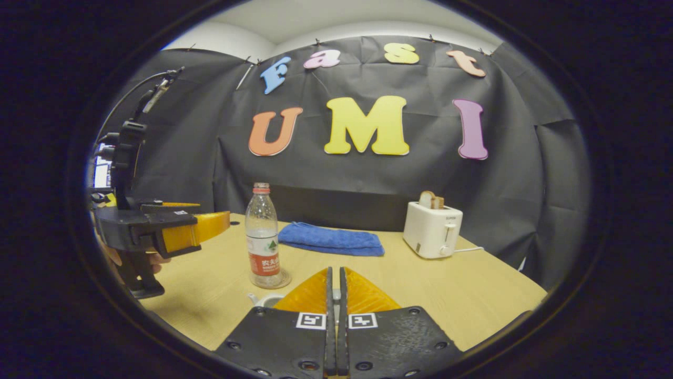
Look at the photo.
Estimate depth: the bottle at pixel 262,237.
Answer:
25.6 centimeters
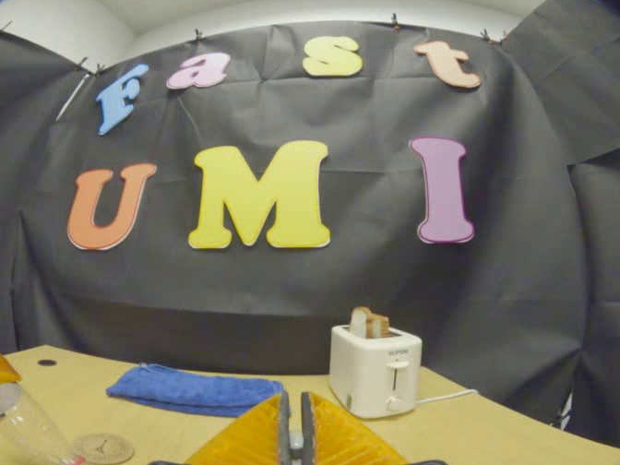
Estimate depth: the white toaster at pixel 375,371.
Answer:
40.5 centimeters
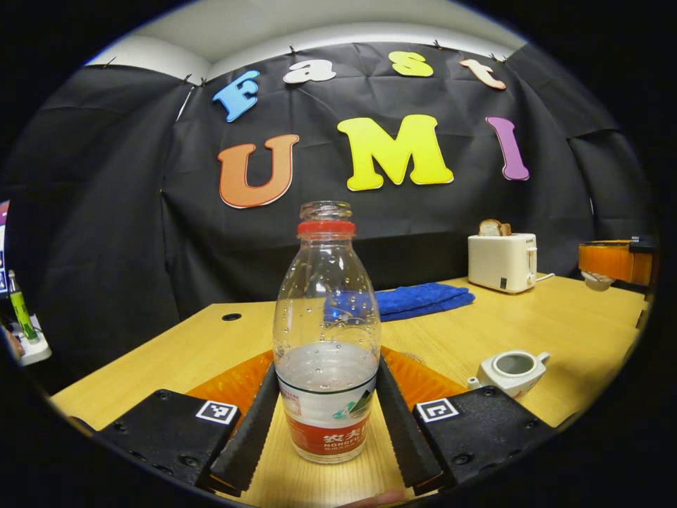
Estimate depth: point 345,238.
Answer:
10.0 centimeters
